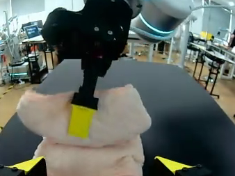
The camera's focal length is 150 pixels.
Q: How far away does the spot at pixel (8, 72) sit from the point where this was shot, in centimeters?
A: The depth is 212.1 cm.
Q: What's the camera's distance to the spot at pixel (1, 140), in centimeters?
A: The depth is 24.3 cm.
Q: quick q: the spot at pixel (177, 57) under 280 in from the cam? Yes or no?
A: Yes.
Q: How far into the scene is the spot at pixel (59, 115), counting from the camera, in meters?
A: 0.164 m, roughly.
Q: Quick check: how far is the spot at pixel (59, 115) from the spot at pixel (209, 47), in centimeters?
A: About 240.9 cm apart.
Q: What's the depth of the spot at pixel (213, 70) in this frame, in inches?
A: 84.9 in or so.
